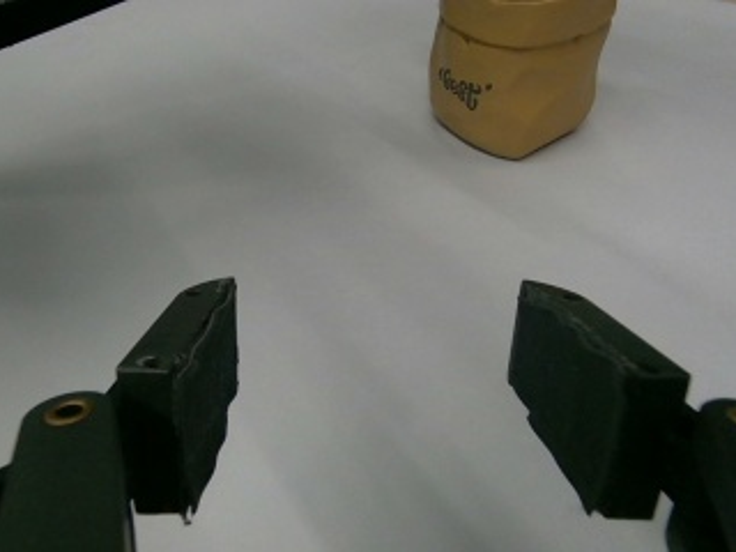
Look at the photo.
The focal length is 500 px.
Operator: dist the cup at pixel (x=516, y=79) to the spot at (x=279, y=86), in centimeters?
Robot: I'd say 16.9 centimeters.
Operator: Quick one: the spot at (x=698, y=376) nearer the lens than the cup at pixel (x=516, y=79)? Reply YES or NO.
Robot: YES
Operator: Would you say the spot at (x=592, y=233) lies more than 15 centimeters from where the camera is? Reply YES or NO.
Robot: YES
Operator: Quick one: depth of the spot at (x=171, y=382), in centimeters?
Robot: Depth: 6.6 centimeters.
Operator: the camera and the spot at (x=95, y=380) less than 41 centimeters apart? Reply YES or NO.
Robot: YES
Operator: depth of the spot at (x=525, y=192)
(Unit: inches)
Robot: Approximately 9.5 inches.
